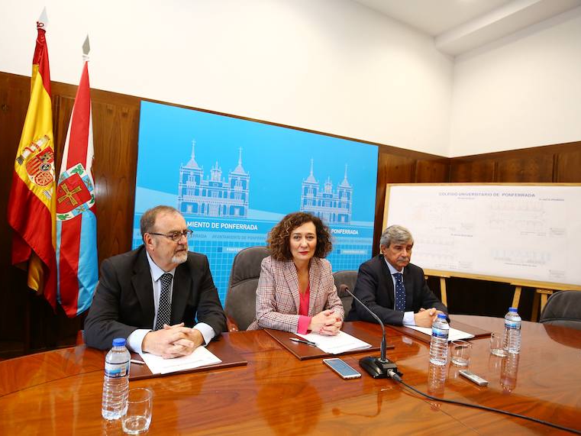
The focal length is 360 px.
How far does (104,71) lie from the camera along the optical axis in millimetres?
2902

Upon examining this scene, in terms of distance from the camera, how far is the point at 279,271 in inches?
79.8

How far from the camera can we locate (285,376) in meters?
1.24

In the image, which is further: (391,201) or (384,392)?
(391,201)

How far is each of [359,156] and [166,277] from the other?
3.04 meters

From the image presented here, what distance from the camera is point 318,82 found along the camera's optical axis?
3976mm

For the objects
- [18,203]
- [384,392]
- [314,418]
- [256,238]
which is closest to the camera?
[314,418]

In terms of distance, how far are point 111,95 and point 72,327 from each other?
191 centimetres

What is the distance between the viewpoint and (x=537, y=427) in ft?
3.50

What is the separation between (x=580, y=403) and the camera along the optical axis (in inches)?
48.9

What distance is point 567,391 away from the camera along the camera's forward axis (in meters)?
1.32

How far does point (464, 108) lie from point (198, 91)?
3554 mm

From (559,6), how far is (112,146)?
472 centimetres

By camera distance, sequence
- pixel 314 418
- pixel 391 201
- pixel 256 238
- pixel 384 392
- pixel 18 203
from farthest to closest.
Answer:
pixel 391 201 → pixel 256 238 → pixel 18 203 → pixel 384 392 → pixel 314 418

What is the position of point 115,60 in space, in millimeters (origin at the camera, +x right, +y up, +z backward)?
(-1460, 1312, -2936)

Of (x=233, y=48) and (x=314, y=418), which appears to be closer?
(x=314, y=418)

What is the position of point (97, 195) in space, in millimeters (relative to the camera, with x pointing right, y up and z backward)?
(-1576, 180, -2861)

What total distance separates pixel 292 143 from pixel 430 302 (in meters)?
2.10

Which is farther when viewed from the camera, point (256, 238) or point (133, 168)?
point (256, 238)

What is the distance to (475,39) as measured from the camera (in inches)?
181

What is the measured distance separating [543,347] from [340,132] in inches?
115

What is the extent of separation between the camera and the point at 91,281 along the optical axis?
2.50 meters

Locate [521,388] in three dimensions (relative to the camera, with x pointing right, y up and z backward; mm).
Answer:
(810, -600, -1312)
